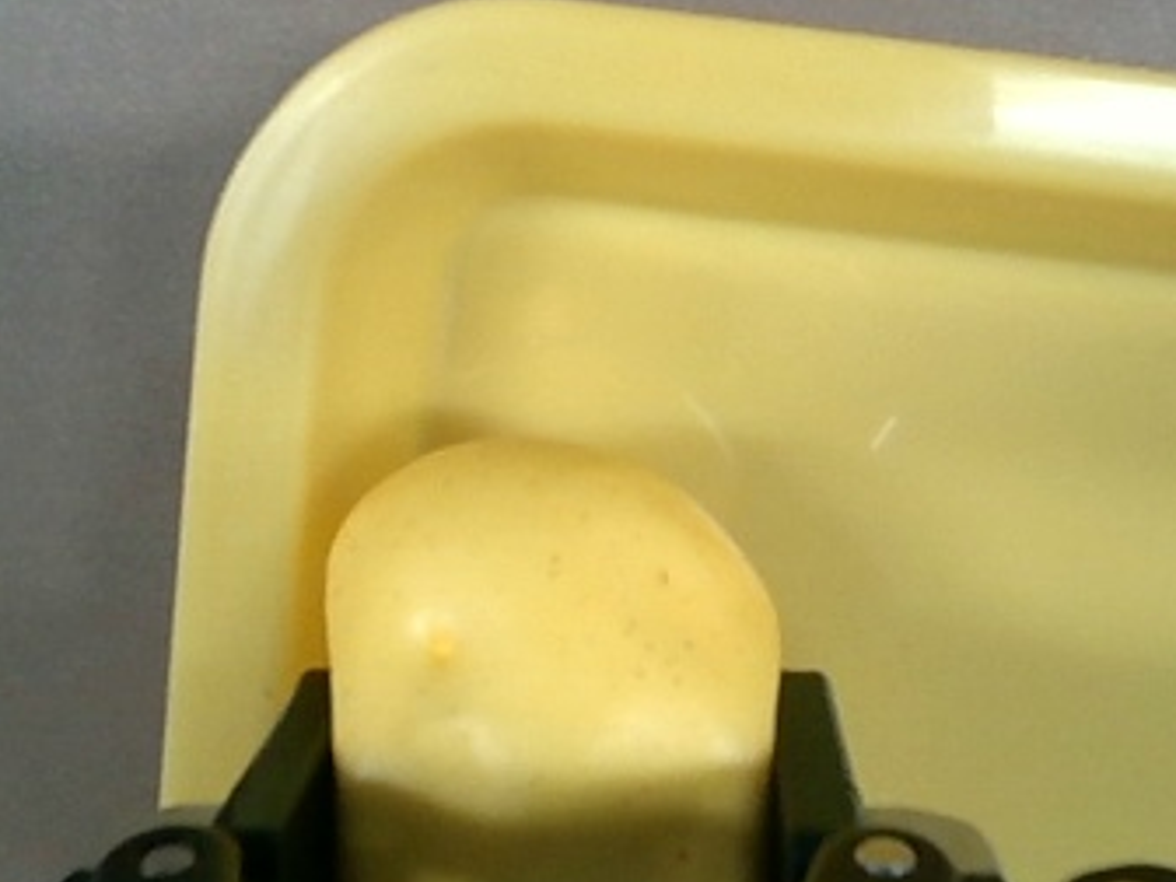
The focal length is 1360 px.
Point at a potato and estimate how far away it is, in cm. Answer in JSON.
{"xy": [558, 666], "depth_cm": 12.9}
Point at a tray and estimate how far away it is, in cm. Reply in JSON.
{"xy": [278, 278], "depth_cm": 16.7}
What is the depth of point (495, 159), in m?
0.172
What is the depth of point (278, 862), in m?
0.125
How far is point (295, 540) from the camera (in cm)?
17.2
